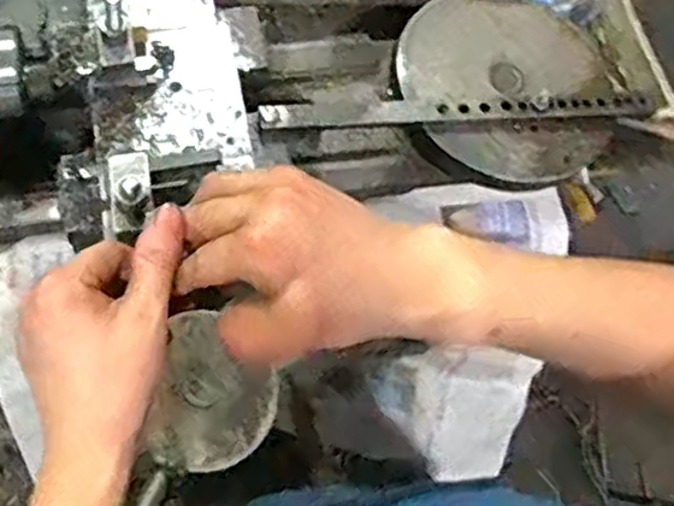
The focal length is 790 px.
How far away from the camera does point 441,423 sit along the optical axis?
93.4cm

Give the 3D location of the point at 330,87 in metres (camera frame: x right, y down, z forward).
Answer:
(-0.006, -0.151, 0.710)

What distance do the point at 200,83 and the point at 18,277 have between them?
0.26 metres

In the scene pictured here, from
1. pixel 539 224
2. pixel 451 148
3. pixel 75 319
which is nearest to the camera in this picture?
pixel 75 319

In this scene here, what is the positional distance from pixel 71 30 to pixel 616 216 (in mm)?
567

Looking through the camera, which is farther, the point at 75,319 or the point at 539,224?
the point at 539,224

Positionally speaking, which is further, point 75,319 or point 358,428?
point 358,428

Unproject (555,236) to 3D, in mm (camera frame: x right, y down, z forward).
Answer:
(202, -20, 799)

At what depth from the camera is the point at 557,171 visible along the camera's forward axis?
0.70 m

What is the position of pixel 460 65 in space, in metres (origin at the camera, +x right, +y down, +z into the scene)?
(0.106, -0.165, 0.699)

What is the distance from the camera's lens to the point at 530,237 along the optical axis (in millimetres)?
788

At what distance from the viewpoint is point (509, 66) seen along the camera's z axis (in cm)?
70.6

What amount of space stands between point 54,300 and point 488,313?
0.639 feet

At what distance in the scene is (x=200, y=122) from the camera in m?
0.57

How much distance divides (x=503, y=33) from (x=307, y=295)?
0.46m

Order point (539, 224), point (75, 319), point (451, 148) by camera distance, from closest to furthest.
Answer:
point (75, 319), point (451, 148), point (539, 224)

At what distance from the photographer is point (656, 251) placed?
86.5cm

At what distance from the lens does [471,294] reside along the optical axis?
376mm

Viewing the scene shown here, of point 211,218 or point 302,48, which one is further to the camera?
point 302,48

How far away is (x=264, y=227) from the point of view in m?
0.34

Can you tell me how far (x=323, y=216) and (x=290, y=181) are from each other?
0.86 inches

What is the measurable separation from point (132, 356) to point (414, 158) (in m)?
0.40

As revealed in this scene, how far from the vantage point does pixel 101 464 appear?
342mm
